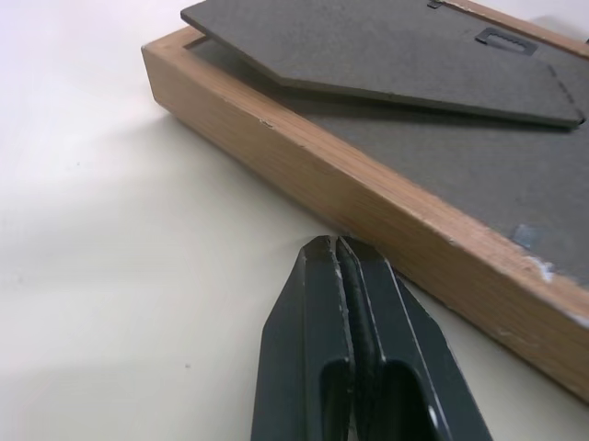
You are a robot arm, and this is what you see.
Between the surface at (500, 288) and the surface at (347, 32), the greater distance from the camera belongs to the surface at (347, 32).
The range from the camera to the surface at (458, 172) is 0.098m.
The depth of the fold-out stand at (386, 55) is 0.112m.
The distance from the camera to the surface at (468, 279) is 0.082m.
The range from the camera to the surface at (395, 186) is 0.086m.
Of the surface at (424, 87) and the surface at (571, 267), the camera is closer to the surface at (571, 267).
